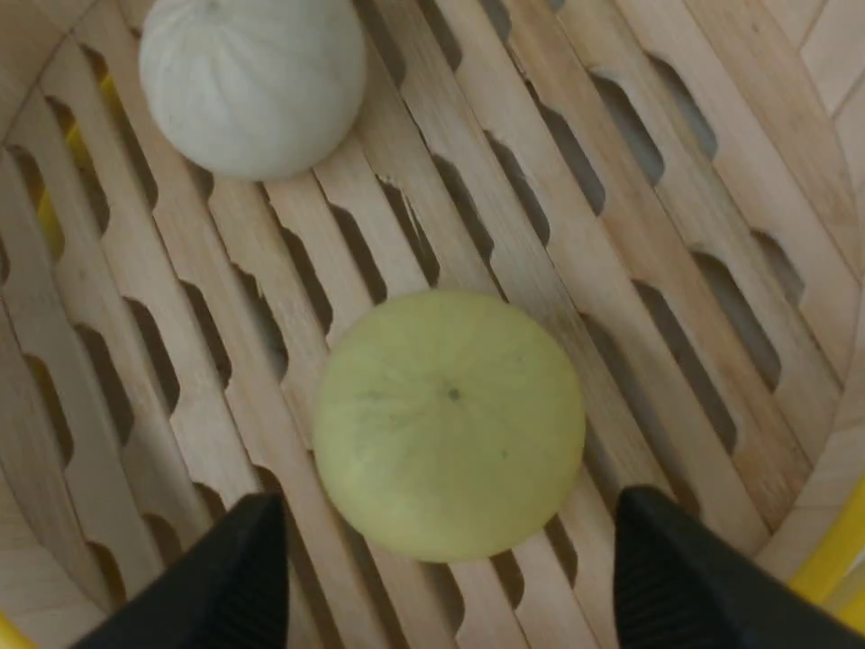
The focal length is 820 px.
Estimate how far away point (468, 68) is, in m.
0.21
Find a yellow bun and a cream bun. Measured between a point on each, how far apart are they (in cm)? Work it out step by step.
Yellow bun: pixel (449, 423), depth ≈ 15.7 cm
Cream bun: pixel (252, 81), depth ≈ 17.8 cm
Difference across the image ≈ 8.4 cm
Depth difference = 17.8 − 15.7 = 2.1 cm
Total distance = √(difference across the image² + depth difference²) = √(8.4² + 2.1²) = 8.7 cm
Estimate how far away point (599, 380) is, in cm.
18.6
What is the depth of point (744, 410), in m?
0.18
